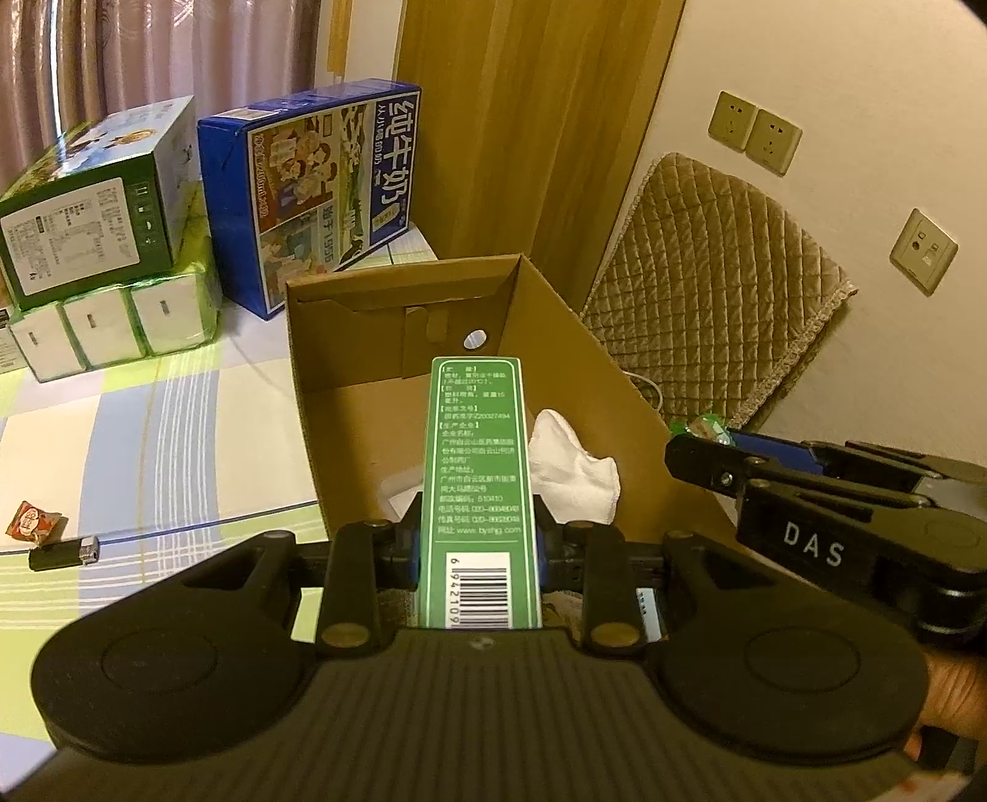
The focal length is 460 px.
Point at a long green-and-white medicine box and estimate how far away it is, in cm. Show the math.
Position in the image: (479, 469)
Edges: (423, 492), (530, 492)
Size in pixels = 530 - 423 = 107 px
True size ~ 2.8 cm
Distance = focal length * true size / size in pixels = 460 * 2.8 / 107 = 12.0 cm
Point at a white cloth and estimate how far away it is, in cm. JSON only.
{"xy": [574, 469], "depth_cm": 33.6}
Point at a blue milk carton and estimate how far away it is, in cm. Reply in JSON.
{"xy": [309, 186], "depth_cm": 43.6}
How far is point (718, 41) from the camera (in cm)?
54.3
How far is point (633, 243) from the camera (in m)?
0.793
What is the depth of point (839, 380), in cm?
54.6
